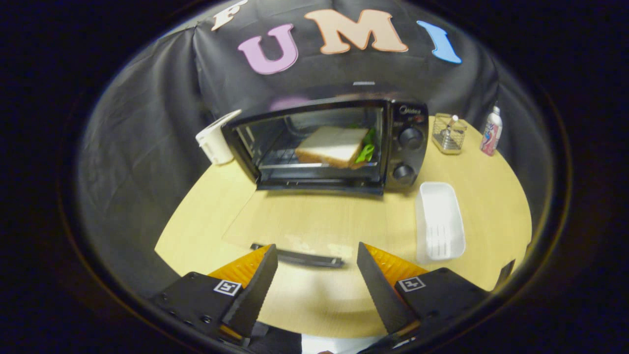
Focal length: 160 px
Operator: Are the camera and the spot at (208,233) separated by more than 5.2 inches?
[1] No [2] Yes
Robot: [2]
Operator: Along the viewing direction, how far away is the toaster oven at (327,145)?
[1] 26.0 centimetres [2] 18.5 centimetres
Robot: [1]
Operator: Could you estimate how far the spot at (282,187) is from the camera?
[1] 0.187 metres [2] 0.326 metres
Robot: [2]
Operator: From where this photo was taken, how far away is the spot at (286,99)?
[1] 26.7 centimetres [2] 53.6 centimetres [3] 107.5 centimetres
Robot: [1]
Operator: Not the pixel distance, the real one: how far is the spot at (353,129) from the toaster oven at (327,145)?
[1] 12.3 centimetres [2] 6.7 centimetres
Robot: [2]
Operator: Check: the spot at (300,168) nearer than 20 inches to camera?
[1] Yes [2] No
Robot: [1]
